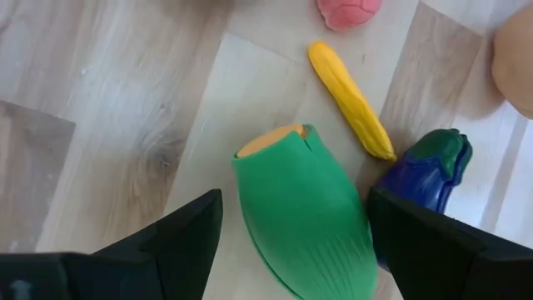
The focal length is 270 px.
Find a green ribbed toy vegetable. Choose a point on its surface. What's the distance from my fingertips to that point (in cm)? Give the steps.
Where the fingertips would meet: at (294, 200), depth ~ 11.0 cm
Green ribbed toy vegetable: at (306, 220), depth ~ 9.6 cm
Forward = object depth - fingertip depth = 9.6 - 11.0 = -1.4 cm
Right of the fingertips ~ 0.3 cm
Down from the fingertips ~ 0.5 cm
Total distance = sqrt(forward**2 + right**2 + down**2) = sqrt((-1.4)**2 + 0.3**2 + 0.5**2) = 1.5 cm
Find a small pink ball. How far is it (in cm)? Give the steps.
Location: (351, 12)
Opposite edges: (323, 15), (374, 15)
Apparent size = 374 - 323 = 51 px
Actual size ~ 2.2 cm
Distance from the camera = focal length * actual size / apparent size = 270 * 2.2 / 51 = 11.6 cm
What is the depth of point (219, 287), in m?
0.130
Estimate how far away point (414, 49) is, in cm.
14.3
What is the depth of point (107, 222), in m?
0.116
